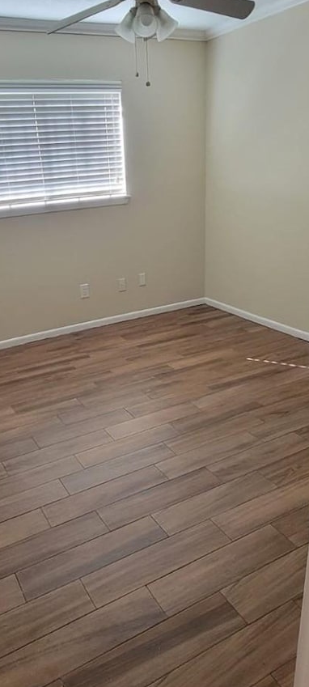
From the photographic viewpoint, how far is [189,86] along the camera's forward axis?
4.31 metres

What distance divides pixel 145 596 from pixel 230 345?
8.18 ft

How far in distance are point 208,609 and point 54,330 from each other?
119 inches

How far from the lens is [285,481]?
2196mm

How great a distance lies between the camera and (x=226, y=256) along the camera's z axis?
4588 mm

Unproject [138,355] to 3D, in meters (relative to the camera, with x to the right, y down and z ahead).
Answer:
(-0.13, 0.10, 3.74)

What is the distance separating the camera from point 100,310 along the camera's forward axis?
4.40 m

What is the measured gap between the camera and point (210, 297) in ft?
16.3

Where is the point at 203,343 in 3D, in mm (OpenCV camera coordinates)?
(401, 7, 3935)

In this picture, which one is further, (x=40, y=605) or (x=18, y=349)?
(x=18, y=349)

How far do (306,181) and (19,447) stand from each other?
9.23 ft

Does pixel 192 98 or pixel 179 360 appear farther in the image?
pixel 192 98

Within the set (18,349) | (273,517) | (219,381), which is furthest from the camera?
(18,349)

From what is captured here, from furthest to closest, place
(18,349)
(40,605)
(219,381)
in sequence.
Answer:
1. (18,349)
2. (219,381)
3. (40,605)

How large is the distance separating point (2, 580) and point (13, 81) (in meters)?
3.41

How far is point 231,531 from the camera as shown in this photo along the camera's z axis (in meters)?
1.92

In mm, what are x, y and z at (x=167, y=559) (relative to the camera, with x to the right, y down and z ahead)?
(47, 835, 1791)

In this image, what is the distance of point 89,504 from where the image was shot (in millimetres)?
2117

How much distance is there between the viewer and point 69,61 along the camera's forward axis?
373 cm

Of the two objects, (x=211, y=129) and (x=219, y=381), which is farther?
(x=211, y=129)

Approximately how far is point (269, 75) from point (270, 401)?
2543 millimetres

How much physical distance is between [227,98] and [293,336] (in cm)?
213

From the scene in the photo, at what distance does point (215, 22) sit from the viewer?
3916 millimetres
